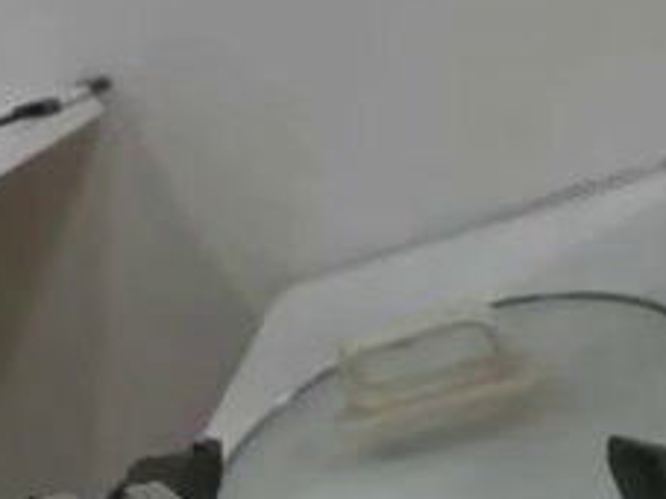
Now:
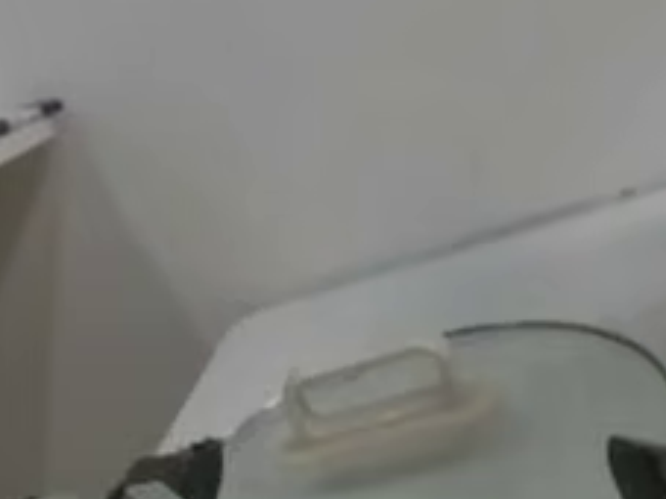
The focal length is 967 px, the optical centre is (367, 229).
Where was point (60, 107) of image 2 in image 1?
[107, 84]
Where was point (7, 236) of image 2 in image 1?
[58, 211]
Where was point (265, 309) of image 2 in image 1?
[310, 281]
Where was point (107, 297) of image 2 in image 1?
[155, 271]
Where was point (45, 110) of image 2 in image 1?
[93, 87]
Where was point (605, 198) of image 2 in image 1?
[647, 169]
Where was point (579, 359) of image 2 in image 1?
[624, 330]
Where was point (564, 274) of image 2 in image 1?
[607, 245]
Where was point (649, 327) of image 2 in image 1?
out of view
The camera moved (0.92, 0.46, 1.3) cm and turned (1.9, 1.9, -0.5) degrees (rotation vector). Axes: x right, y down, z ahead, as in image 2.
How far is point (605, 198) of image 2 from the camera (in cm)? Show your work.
In image 1: (647, 169)
Lens distortion: small
Without the rotation = (647, 169) rotated by (-1.9, -1.9, 0.5) degrees = (613, 204)
Shift in x = 613 - 605 = 8 px, too small to triangulate
Depth ≈ 75.1 cm
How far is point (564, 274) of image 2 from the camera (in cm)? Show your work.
In image 1: (607, 245)
Lens distortion: small
Without the rotation = (607, 245) rotated by (-1.9, -1.9, 0.5) degrees = (573, 279)
Shift in x = 573 - 564 = 9 px, too small to triangulate
Depth ≈ 64.8 cm
